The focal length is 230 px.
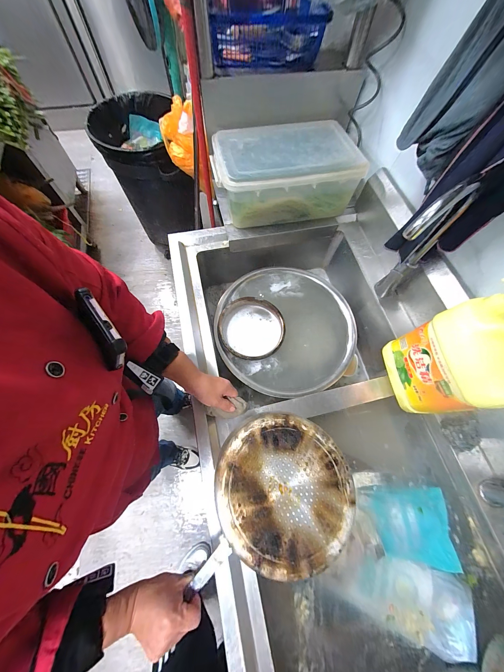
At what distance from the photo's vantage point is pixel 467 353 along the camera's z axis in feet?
1.403

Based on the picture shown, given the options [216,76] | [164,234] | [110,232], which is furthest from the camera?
[110,232]

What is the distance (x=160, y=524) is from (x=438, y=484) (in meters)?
1.219

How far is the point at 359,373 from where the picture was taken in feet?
2.778

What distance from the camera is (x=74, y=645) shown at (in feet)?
0.954

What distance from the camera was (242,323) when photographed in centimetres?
79.6

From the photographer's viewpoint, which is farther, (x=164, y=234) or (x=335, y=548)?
(x=164, y=234)

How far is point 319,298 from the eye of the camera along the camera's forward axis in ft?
2.758

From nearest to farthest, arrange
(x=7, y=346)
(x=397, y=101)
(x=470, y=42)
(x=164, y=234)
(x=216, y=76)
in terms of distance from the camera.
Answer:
(x=7, y=346)
(x=470, y=42)
(x=216, y=76)
(x=397, y=101)
(x=164, y=234)

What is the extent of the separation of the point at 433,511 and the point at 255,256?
2.879ft

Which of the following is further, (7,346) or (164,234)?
(164,234)

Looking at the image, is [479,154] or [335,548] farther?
[479,154]

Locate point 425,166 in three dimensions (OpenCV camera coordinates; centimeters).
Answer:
(36.8, -35.9, 49.3)

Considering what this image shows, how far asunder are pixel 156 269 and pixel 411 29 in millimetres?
1578

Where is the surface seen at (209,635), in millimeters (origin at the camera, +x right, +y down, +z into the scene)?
(-156, 1096, 849)

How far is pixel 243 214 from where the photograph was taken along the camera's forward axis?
2.396ft

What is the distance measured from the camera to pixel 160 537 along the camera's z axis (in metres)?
1.128

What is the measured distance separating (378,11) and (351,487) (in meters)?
1.171

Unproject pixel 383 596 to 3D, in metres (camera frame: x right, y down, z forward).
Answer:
(0.292, 0.580, 0.517)

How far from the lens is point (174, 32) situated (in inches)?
43.45

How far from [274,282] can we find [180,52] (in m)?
1.402

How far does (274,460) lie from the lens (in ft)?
1.142

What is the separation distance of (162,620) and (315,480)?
29.2cm
